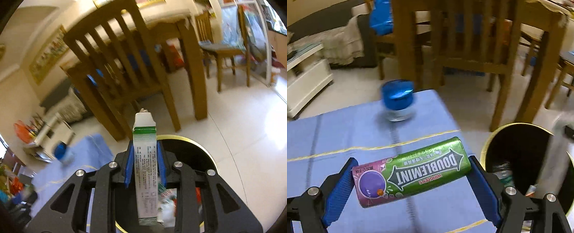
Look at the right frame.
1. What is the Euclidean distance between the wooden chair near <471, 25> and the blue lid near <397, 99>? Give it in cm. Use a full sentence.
The segment joining the wooden chair near <471, 25> and the blue lid near <397, 99> has a length of 47.0 centimeters.
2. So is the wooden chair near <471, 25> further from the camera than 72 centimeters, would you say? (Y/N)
N
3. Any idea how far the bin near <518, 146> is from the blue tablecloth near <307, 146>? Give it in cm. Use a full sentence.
The direct distance between the bin near <518, 146> and the blue tablecloth near <307, 146> works out to 46.7 centimeters.
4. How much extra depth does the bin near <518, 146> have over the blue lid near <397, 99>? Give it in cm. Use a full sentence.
The depth of the bin near <518, 146> minus the depth of the blue lid near <397, 99> comes out to 8.5 centimeters.
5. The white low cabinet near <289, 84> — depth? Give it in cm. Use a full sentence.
The image puts the white low cabinet near <289, 84> at a depth of 84.4 centimeters.
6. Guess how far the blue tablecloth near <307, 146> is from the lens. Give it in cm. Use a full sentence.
The blue tablecloth near <307, 146> has a depth from the camera of 23.2 centimeters.
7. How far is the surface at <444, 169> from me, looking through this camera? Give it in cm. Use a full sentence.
The distance between the lens and the surface at <444, 169> is 9.2 centimeters.
